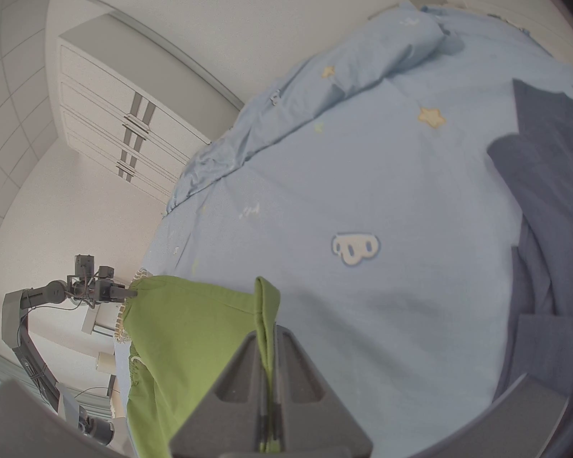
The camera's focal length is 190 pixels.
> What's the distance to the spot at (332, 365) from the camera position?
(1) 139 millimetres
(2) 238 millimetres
1
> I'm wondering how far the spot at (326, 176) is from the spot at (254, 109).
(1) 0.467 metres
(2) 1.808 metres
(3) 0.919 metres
1
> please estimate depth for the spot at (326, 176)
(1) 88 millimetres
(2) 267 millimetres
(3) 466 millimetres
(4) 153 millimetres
2
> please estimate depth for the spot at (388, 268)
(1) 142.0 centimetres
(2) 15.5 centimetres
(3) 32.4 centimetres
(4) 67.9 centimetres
2
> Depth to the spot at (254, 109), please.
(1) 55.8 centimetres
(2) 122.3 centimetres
1
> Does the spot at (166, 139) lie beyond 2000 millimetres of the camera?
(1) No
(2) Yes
1
